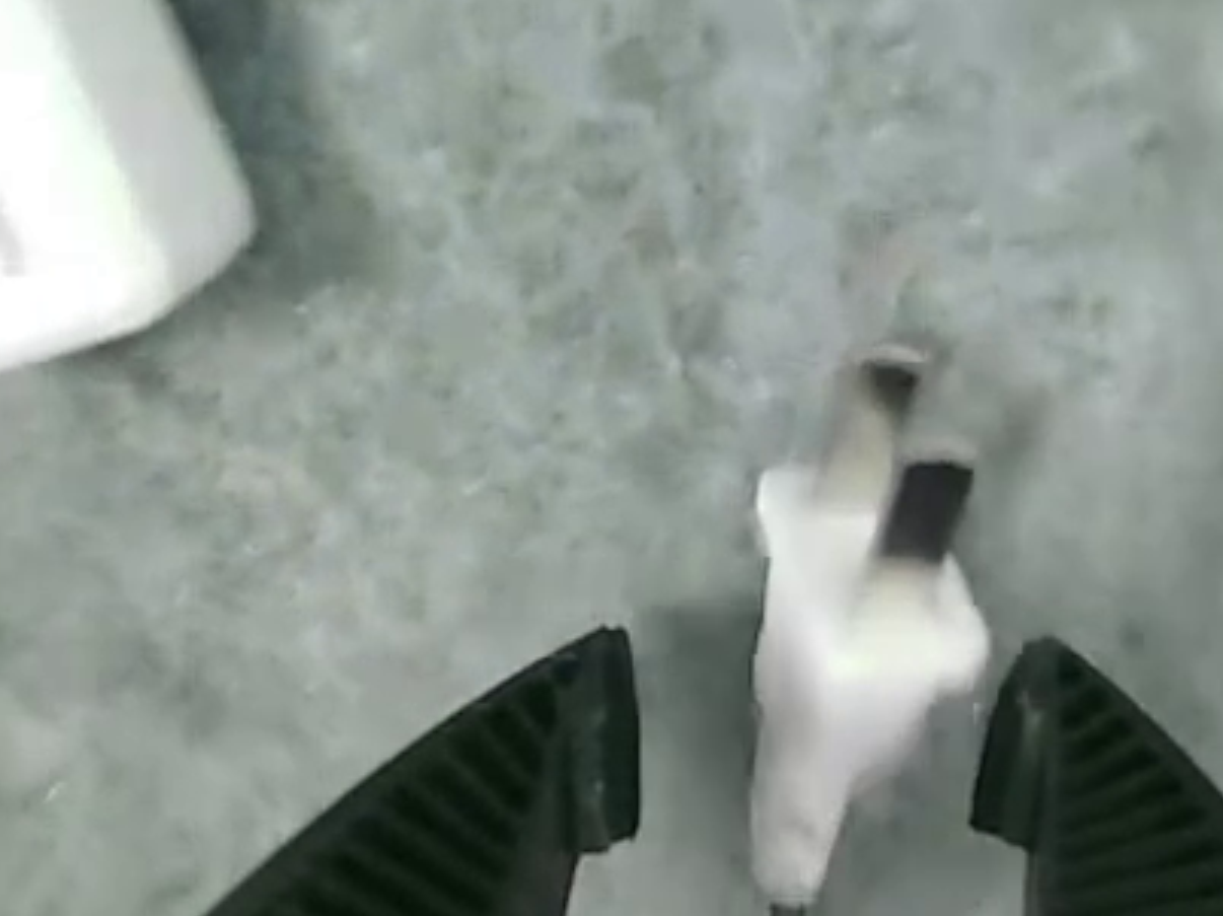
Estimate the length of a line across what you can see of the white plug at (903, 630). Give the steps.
Real size ≈ 2.0 cm
Edges: (762, 628), (987, 632)
Size in pixels = √((987 - 762)² + (632 - 628)²) = 225 px
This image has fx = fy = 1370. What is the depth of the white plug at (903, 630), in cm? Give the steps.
Distance = focal length × real size / size in pixels = 1370 × 2.0 / 225 = 12.2 cm
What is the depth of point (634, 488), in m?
0.12
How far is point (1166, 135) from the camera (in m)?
0.11
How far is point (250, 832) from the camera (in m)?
0.13
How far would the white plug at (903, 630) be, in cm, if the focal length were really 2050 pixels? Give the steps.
Distance = focal length × real size / size in pixels = 2050 × 2.0 / 225 = 18.2 cm
